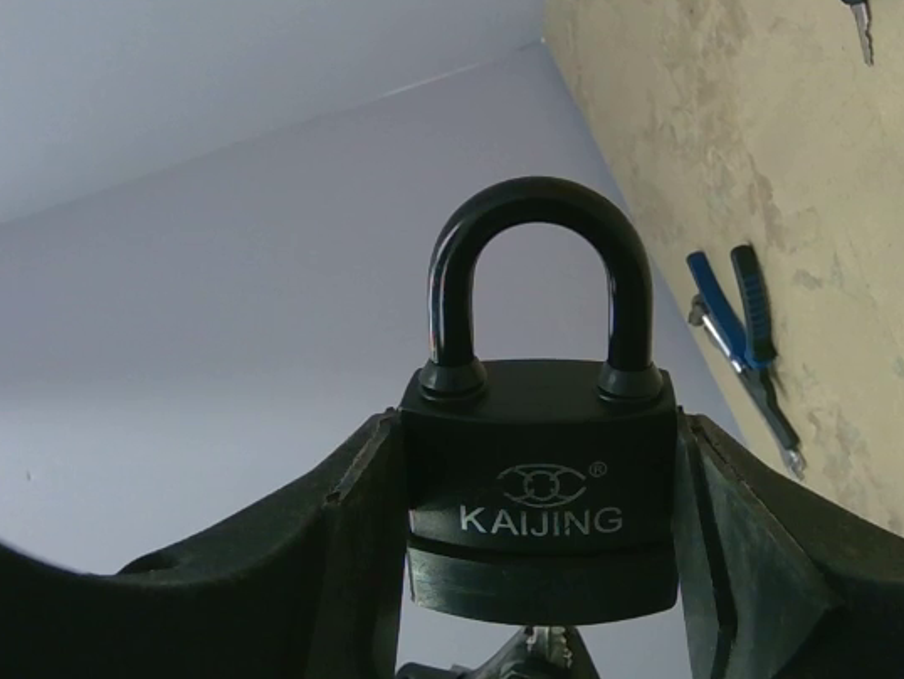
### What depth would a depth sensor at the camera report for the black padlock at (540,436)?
The depth is 0.134 m.

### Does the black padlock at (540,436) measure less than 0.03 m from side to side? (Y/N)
N

